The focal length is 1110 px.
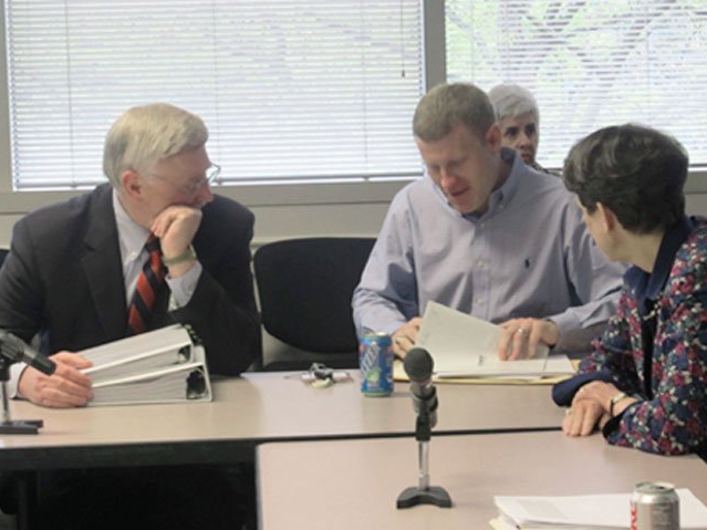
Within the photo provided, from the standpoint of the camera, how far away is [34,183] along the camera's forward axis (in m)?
4.73

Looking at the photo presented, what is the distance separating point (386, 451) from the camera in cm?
202

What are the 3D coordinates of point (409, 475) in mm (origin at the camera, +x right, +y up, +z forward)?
(95, -353, 1863)

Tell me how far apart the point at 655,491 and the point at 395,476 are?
605 millimetres

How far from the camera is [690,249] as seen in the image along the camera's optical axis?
207cm

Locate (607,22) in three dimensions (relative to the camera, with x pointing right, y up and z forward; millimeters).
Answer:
(1090, 1038, 4744)

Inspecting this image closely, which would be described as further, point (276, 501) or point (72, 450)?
point (72, 450)

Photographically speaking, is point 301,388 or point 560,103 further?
point 560,103

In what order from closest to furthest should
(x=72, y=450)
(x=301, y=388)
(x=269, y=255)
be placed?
(x=72, y=450)
(x=301, y=388)
(x=269, y=255)

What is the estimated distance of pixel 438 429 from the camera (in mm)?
2185

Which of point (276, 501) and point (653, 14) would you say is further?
point (653, 14)

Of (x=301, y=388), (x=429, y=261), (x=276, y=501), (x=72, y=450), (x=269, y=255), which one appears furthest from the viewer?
(x=269, y=255)

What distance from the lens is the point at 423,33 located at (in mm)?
4717

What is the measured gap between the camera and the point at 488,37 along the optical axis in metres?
4.77

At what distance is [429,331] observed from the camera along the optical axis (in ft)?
8.92

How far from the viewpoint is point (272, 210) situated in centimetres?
470

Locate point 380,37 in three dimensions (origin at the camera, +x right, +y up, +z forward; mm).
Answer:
(113, 970, 4718)

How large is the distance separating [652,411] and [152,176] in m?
1.41

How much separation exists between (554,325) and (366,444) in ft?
2.88

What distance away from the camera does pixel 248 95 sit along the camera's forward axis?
4713 millimetres

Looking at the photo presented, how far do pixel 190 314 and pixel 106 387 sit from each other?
0.33 metres

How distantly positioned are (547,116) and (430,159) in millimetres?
1902

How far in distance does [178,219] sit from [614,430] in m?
1.23
